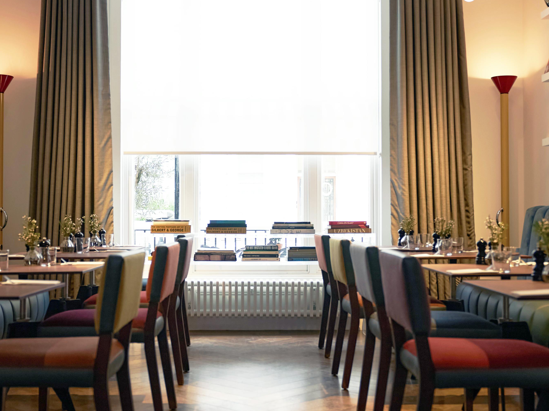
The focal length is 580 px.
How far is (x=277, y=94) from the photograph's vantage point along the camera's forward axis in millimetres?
5516

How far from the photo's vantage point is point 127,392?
2232 mm

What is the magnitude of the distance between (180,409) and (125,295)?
1236mm

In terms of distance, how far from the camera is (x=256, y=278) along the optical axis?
5.51 meters

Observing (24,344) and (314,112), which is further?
(314,112)

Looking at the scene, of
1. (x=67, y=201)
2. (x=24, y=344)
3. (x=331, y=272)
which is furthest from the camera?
(x=67, y=201)

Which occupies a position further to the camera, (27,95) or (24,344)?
(27,95)

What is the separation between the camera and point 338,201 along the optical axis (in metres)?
5.71

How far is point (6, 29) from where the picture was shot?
17.8ft

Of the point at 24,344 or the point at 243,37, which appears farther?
the point at 243,37

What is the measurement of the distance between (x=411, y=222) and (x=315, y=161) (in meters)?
1.33

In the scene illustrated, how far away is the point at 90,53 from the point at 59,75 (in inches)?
13.5

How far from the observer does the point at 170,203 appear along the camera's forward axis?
565 centimetres

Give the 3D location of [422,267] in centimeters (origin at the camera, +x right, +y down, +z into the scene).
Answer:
(57, 24, 221)

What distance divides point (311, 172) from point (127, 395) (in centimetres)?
372

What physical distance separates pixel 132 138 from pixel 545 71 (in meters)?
3.75

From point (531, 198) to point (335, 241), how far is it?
257 cm

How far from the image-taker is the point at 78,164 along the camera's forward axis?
17.0 feet

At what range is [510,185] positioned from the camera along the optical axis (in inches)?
216

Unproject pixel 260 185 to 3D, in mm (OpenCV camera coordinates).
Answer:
(-136, -197, 5669)

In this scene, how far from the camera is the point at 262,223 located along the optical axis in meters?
5.66

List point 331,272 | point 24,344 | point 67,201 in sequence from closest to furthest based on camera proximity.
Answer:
point 24,344, point 331,272, point 67,201

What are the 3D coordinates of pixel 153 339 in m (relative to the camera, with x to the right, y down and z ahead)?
(-0.58, 0.65, 2.75)
